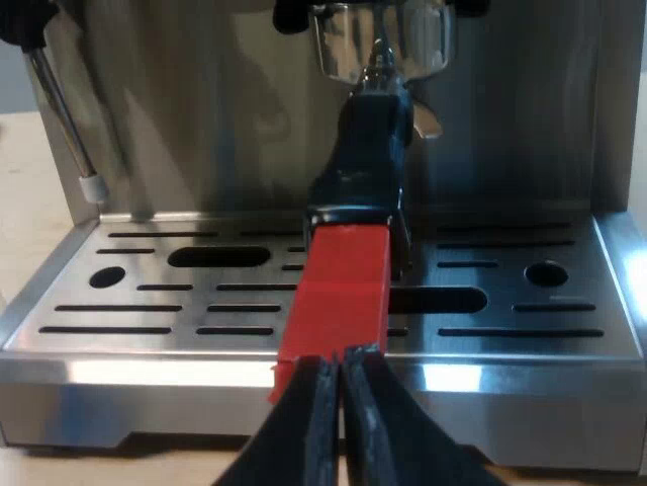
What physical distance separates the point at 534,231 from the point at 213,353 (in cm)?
17.0

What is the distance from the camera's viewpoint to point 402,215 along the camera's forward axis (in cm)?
15.4

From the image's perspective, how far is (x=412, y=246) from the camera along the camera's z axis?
0.317 meters

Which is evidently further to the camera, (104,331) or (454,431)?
(104,331)

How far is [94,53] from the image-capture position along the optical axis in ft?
1.039

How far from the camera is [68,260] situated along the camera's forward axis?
0.346 meters

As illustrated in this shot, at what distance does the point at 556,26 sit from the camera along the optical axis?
0.284 meters

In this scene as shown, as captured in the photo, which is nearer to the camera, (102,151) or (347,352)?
(347,352)

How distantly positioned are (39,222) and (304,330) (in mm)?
440

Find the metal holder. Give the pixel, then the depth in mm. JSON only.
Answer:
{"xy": [378, 41], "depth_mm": 226}

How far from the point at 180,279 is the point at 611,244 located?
0.214 metres

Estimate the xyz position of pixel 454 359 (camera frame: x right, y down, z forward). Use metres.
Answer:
(0.049, 0.043, 0.251)

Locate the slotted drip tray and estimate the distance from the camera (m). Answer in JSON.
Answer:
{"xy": [152, 304], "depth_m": 0.303}

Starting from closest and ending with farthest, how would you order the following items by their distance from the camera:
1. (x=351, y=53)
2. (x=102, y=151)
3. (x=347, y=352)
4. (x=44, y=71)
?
1. (x=347, y=352)
2. (x=351, y=53)
3. (x=44, y=71)
4. (x=102, y=151)

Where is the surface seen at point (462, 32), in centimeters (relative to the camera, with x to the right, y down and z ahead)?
(6.0, -10.3, 28.9)

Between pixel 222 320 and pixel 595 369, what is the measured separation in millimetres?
160

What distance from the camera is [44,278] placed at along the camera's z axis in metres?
0.335

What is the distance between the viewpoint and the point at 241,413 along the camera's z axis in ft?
0.868

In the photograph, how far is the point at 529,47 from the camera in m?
0.289

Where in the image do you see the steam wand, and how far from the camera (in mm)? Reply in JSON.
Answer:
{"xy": [61, 111], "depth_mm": 328}
